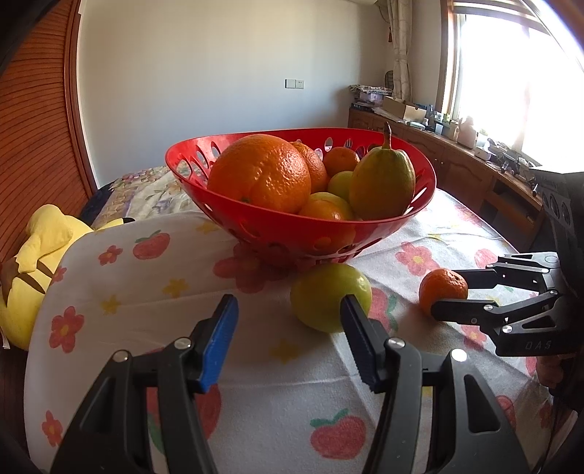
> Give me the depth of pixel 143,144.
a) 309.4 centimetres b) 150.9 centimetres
b)
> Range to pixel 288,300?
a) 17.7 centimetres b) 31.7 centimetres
a)
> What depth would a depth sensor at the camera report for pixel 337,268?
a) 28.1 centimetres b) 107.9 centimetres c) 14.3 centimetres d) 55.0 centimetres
c)
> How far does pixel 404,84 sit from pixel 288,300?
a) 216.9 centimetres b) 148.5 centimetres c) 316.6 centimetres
a)
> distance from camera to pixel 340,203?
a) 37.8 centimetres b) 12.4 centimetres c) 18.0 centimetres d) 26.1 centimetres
c)
